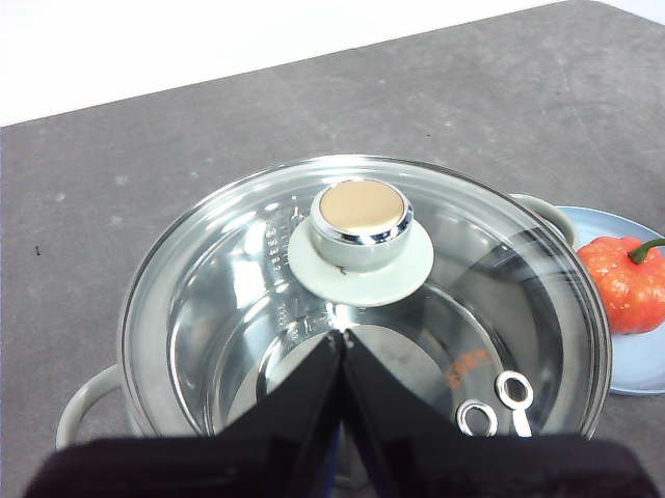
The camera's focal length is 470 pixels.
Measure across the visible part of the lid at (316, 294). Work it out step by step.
Real size ~ 24.0 cm
Opposite edges: (128, 295), (595, 294)
Size in pixels = sqrt((595 - 128)**2 + (295 - 294)**2) = 467 px
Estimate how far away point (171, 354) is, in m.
0.233
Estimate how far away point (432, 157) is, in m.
0.557
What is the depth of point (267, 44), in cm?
71.8
